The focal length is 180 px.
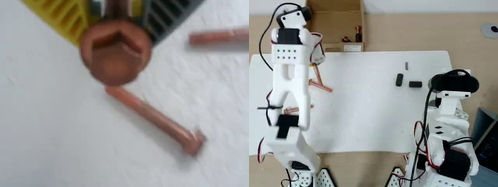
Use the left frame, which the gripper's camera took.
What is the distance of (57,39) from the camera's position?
0.740 ft

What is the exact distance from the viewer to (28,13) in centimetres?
21.8
